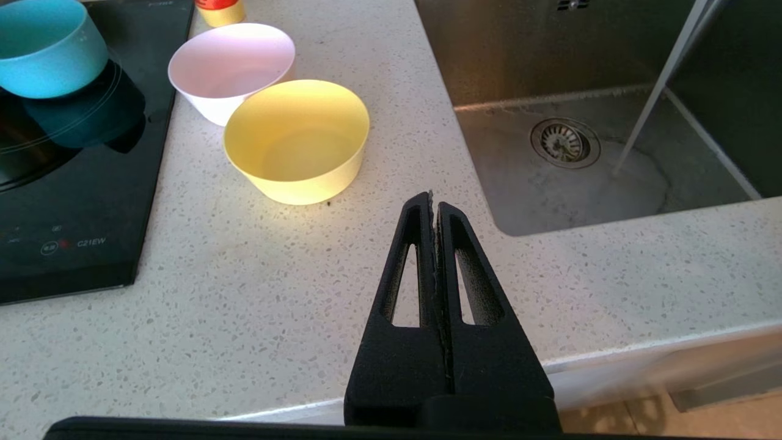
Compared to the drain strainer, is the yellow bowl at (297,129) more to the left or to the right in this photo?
Left.
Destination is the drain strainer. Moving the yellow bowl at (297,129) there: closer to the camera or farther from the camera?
Farther.
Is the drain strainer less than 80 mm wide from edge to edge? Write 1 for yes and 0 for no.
0
